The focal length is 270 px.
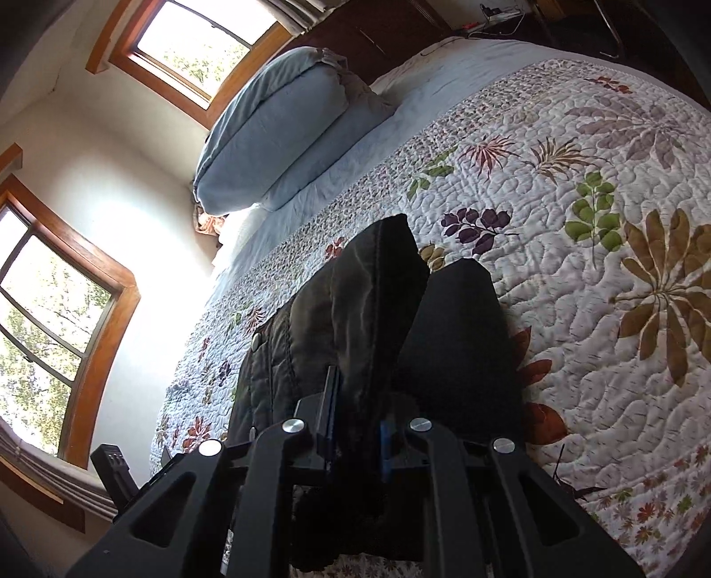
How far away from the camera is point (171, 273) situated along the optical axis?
1620 mm

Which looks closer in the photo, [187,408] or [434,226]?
[434,226]

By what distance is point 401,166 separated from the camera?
0.47 metres

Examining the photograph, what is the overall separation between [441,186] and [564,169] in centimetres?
17.8

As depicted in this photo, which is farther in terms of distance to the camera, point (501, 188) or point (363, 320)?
point (501, 188)

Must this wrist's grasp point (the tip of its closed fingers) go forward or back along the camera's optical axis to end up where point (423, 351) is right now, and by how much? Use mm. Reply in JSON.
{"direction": "forward", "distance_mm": 47}

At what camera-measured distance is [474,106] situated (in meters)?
0.38

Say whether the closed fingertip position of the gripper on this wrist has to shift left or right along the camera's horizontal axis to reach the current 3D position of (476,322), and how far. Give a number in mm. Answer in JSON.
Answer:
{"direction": "right", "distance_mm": 81}

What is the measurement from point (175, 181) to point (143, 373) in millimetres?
1671

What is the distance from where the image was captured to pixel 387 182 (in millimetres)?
485

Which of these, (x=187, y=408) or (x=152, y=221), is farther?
(x=152, y=221)

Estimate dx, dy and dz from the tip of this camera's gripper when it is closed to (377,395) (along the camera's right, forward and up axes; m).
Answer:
(0.006, -0.040, 0.005)

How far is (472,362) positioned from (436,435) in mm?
101

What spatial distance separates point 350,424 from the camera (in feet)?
0.29

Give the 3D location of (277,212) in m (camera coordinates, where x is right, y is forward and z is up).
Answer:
(-0.306, 0.992, 0.354)

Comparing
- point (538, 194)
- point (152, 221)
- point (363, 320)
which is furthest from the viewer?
point (152, 221)

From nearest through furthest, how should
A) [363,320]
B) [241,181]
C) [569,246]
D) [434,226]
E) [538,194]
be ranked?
[363,320] → [569,246] → [538,194] → [434,226] → [241,181]

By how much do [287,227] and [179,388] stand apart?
2.173 feet

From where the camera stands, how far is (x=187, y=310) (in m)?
1.64

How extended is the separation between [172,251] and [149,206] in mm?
458

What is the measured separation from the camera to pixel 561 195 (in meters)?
0.19

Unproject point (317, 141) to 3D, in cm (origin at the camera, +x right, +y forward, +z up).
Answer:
(-12.6, 76.9, 52.7)

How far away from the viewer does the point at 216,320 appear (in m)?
0.84

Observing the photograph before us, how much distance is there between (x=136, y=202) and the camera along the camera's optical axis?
149.9 centimetres

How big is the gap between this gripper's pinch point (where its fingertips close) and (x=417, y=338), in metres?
0.07

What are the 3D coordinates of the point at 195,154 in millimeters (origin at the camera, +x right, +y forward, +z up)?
(-1338, 1729, 1245)

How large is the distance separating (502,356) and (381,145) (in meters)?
0.65
